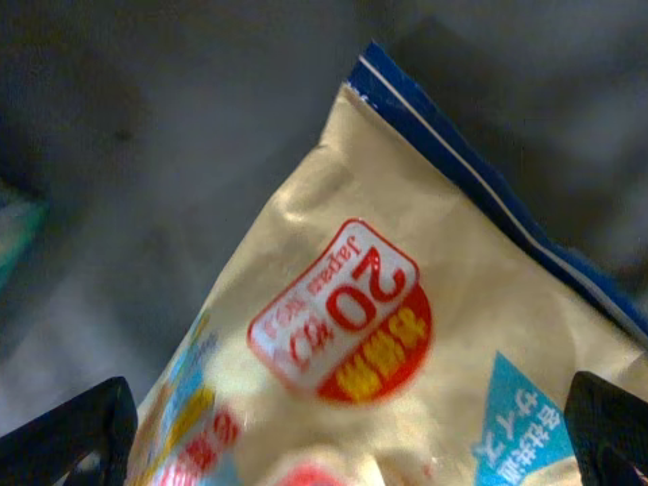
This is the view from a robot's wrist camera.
Input: Distance from the point at (100, 204) to the point at (2, 327)?
A) 12.8 centimeters
B) 27.9 centimeters
C) 5.8 centimeters
Output: C) 5.8 centimeters
Input: Tell me the distance between the camera and the point at (240, 168).
A) 26.9 centimeters
B) 13.4 centimeters
Output: B) 13.4 centimeters
Input: what is distance between the point at (343, 137) and the point at (3, 72)
A) 10.1 centimeters
B) 4.8 centimeters
Output: A) 10.1 centimeters
Input: Report the depth value at the point at (23, 101).
A) 24.5 centimeters
B) 44.5 centimeters
C) 13.5 centimeters
D) 81.0 centimeters
Output: C) 13.5 centimeters
Input: What's the depth to the point at (343, 137)?
A) 11.9 centimeters
B) 2.5 centimeters
C) 7.1 centimeters
D) 4.2 centimeters
Output: A) 11.9 centimeters
Input: Is the distance from the camera to the point at (2, 327) smaller than the distance from the camera to the point at (3, 72)?
A) Yes
B) No
Output: B) No
Input: What distance separates the point at (199, 147) from the point at (23, 101)?
A) 1.4 centimeters
B) 5.3 centimeters
C) 2.7 centimeters
Output: B) 5.3 centimeters
